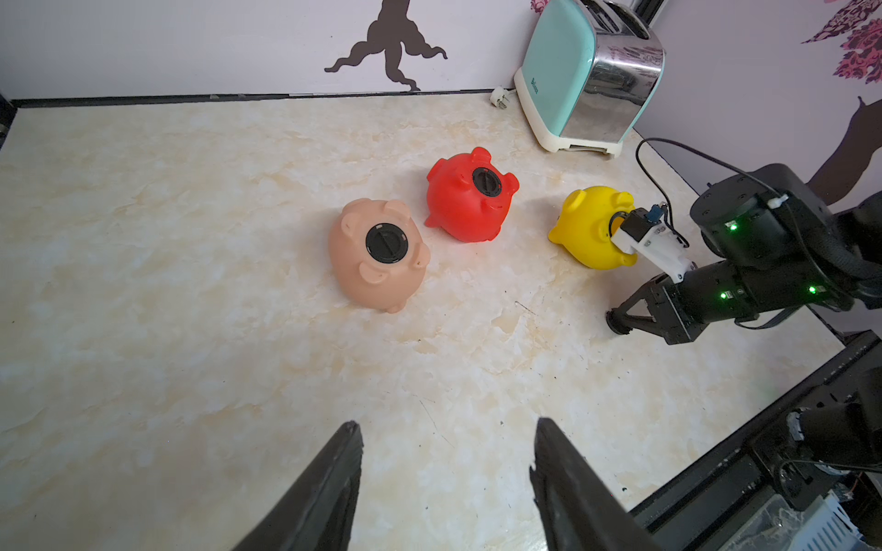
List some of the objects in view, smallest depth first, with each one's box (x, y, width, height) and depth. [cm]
- pink piggy bank: [328, 198, 102, 115], 31.1 cm
- red piggy bank: [425, 147, 94, 95], 38.3 cm
- mint green toaster: [514, 0, 150, 157], 50.5 cm
- white power plug: [490, 87, 26, 22], 65.9 cm

